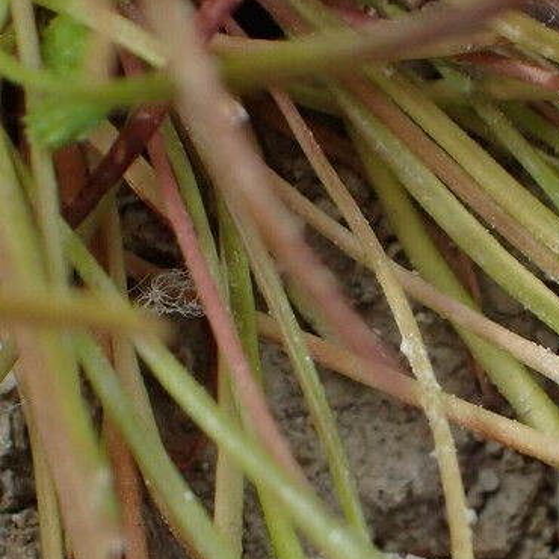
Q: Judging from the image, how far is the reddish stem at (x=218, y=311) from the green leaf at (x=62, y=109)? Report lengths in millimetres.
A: Straight line: 10 millimetres.
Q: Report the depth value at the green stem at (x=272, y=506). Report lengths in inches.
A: It's about 3.2 inches away.
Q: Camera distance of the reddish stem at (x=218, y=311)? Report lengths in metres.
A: 0.080 metres or so.
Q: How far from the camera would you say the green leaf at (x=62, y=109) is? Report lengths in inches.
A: I'd estimate 3.1 inches.
